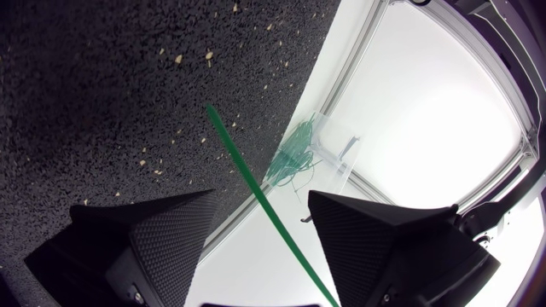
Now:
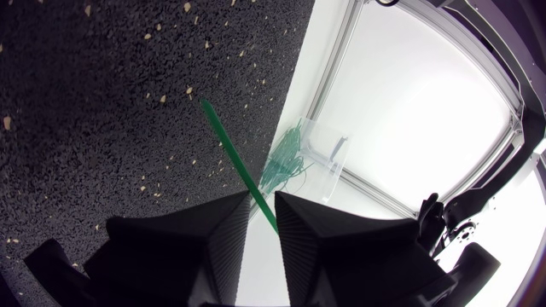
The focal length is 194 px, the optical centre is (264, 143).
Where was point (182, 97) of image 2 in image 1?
[200, 62]
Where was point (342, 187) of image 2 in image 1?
[348, 188]
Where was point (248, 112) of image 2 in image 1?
[267, 94]
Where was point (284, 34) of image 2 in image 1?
[313, 17]
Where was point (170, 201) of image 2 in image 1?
[171, 181]
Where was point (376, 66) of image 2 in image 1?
[395, 68]
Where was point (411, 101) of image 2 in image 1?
[426, 108]
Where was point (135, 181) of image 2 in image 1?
[134, 152]
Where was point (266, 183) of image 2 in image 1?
[273, 175]
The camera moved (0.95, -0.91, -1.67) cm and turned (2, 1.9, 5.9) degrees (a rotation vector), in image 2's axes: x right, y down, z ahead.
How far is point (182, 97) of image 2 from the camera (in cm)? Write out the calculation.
In image 1: (200, 62)
Lens distortion: too large to triangulate
Depth by eye ≈ 11.9 cm
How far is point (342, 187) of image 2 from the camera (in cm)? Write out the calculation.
In image 1: (348, 188)
Lens distortion: too large to triangulate
Depth by eye ≈ 80.1 cm
